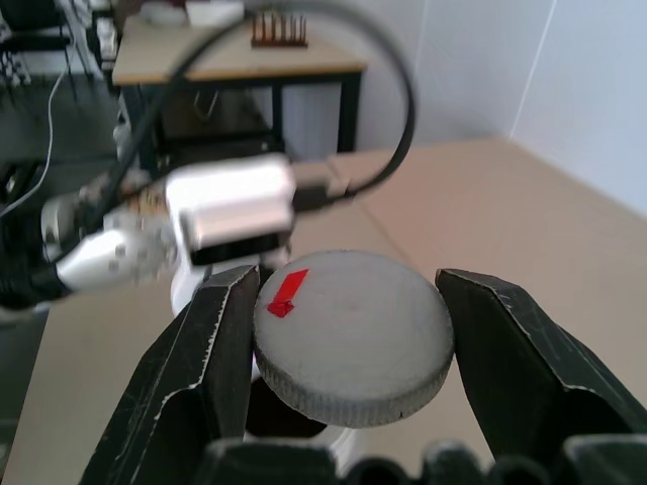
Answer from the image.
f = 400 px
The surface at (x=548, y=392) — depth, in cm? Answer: 6.1
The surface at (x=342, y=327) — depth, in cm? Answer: 9.2
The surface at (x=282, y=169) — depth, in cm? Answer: 14.9
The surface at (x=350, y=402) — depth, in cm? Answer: 7.7
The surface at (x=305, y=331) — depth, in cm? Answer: 9.1
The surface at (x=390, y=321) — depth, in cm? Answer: 9.3
